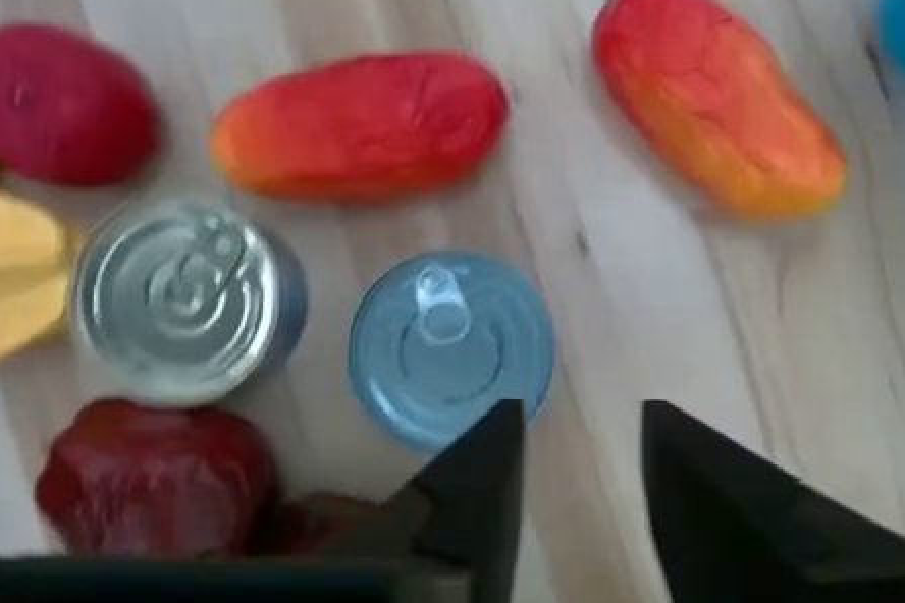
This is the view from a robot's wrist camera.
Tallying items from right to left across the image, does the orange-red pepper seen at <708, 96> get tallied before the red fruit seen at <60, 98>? Yes
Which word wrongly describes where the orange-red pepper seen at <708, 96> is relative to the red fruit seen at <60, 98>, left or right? Left
